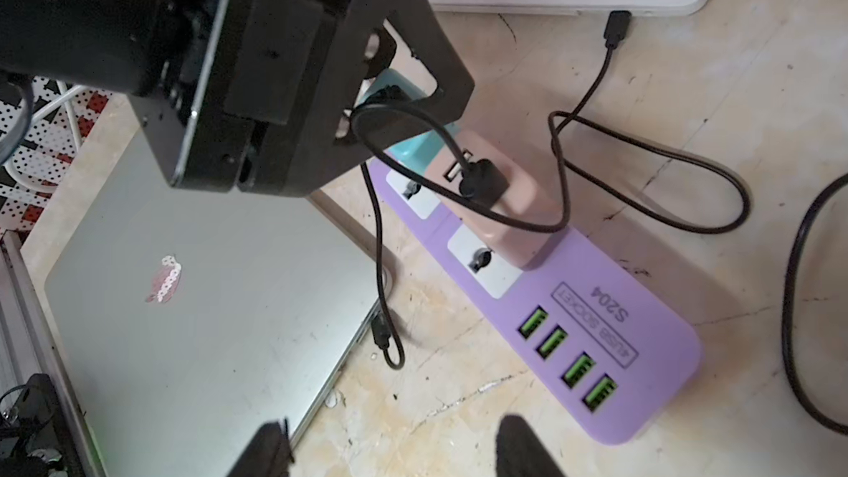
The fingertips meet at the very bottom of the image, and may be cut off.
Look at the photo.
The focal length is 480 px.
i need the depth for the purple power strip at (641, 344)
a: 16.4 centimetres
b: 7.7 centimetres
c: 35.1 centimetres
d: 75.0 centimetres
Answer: a
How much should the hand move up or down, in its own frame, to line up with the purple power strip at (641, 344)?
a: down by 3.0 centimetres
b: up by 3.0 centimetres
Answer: a
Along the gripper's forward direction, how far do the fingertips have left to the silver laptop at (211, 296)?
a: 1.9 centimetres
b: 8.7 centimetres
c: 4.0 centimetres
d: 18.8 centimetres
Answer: d
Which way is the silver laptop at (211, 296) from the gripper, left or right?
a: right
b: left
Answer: b
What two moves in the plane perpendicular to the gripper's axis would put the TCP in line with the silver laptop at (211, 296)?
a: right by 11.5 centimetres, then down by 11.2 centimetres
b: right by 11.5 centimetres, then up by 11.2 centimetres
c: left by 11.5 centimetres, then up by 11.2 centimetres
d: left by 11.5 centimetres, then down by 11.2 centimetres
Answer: d
